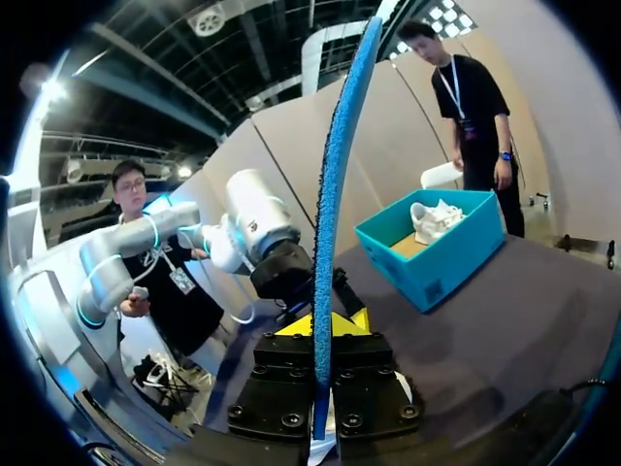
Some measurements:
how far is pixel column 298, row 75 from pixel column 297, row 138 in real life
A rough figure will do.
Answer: About 491 centimetres.
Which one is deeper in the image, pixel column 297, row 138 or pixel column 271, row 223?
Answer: Pixel column 297, row 138.
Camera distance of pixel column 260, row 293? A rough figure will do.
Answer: About 25 centimetres.
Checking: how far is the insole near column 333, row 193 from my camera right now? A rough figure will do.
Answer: About 7 centimetres.
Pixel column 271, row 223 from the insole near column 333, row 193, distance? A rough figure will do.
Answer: About 26 centimetres.
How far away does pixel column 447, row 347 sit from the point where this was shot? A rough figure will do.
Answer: About 27 centimetres.
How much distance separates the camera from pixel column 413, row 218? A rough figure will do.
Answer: About 60 centimetres.
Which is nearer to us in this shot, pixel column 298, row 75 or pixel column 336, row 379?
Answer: Pixel column 336, row 379.
